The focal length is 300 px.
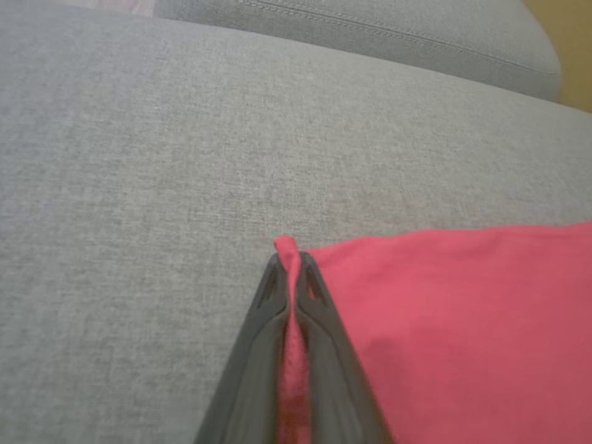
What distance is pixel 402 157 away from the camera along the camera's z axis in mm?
152

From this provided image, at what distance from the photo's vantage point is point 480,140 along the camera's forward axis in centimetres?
17.8

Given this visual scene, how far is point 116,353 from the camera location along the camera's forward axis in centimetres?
8.0

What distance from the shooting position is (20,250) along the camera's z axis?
0.291 ft

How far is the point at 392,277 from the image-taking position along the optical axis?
104 millimetres

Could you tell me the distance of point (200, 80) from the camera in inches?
6.05

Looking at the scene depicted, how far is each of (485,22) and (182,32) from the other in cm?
38.7

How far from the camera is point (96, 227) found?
9.8cm

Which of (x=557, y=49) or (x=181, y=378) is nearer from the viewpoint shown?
(x=181, y=378)

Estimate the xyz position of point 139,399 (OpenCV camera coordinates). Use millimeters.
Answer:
(-41, 47, 75)

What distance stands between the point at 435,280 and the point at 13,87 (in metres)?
0.190

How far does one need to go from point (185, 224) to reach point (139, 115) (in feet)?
0.202

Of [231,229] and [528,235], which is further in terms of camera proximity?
[528,235]

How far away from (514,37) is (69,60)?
1.604ft

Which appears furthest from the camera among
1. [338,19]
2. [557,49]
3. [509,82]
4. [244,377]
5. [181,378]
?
[557,49]

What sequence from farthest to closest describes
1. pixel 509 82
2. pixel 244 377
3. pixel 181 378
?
pixel 509 82 > pixel 181 378 > pixel 244 377

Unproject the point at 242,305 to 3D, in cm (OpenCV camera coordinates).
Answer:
(-1.7, 2.6, 9.4)

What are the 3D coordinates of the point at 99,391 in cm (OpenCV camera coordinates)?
(-5.1, 4.5, 7.4)

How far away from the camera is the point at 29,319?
7.9 centimetres

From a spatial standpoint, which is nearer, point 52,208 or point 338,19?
point 52,208

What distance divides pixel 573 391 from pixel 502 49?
1.411 feet

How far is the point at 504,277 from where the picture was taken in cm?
11.2

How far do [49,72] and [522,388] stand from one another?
223 millimetres
